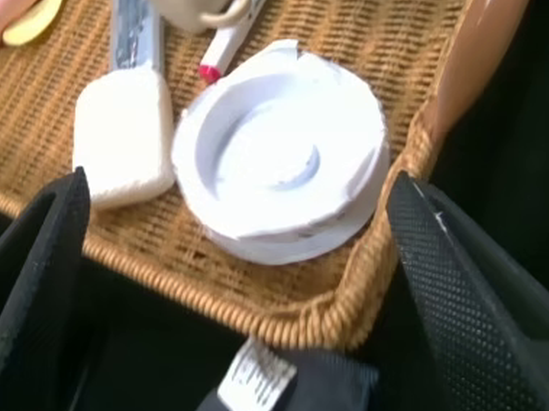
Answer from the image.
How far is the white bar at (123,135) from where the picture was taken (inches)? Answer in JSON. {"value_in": 10}
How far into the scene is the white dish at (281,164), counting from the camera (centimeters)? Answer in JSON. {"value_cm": 21}
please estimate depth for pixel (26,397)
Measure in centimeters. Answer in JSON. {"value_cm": 8}
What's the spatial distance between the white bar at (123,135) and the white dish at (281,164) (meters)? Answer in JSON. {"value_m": 0.10}
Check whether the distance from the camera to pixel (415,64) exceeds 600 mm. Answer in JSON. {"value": false}
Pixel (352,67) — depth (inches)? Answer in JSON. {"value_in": 11}
